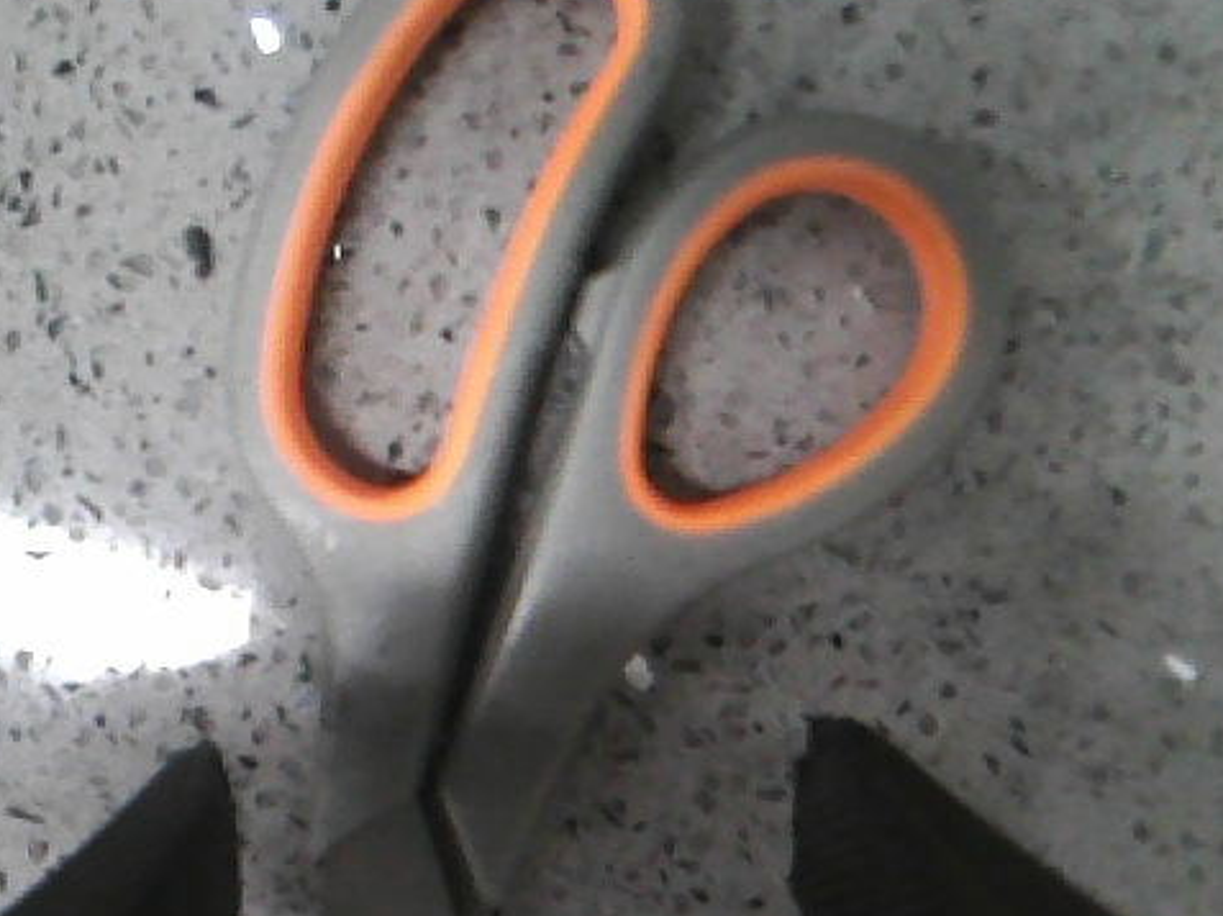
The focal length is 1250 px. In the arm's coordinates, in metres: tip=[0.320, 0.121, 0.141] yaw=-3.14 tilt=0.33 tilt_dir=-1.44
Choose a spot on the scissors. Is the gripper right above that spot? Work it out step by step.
Scissors: pixel (449, 732)
Where the gripper would land: (537, 777)
Error right in the image ≈ -0.009 m
Error up in the image ≈ 0.005 m
Image right, in the arm's axes = (cos(yaw), sin(yaw)) = (cos(-3.14), sin(-3.14)) = (-1.000, -0.002)
Image up, in the arm's axes = (-sin(yaw), cos(yaw)) = (0.002, -1.000)
Move = error right × image right + error up × image up = -0.009 × (-1.000, -0.002) + 0.005 × (0.002, -1.000) = (0.009, -0.005) m
Target = tip + move = (0.320, 0.121) + (0.009, -0.005) = (0.329, 0.116) m
Distance to move = √(0.009² + (-0.005)²) = 0.010 m
Lined up (within 0.02 m)? 0.010 < 0.02, so yes
